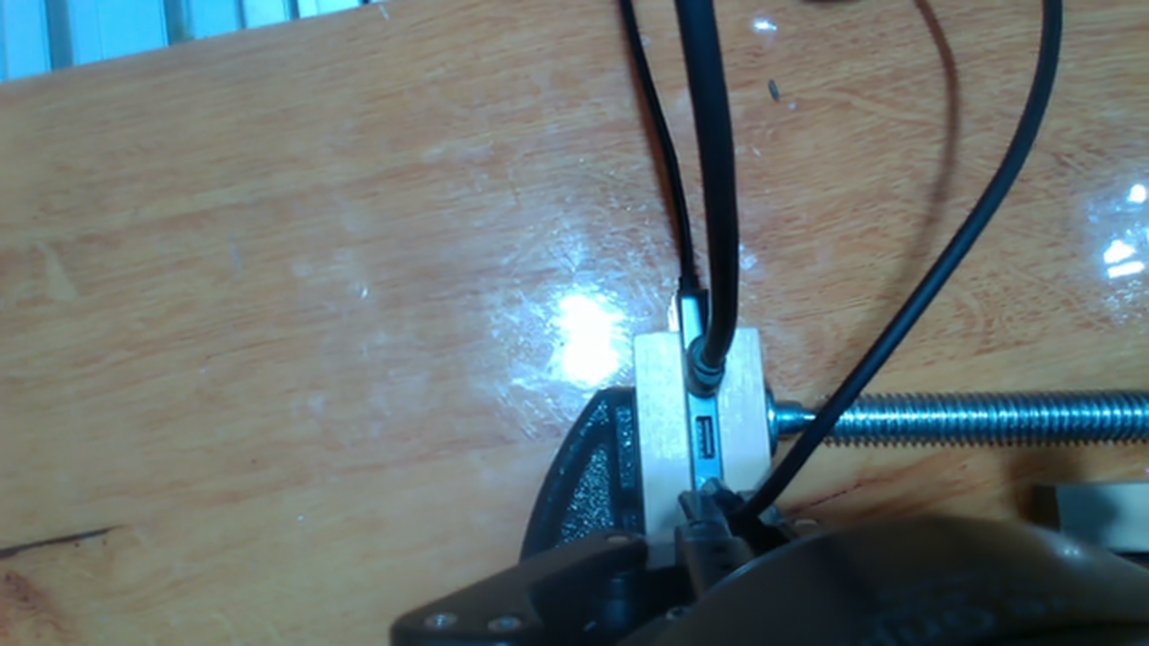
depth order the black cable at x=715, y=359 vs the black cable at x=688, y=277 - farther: the black cable at x=688, y=277
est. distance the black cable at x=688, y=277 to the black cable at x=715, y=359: 65 mm
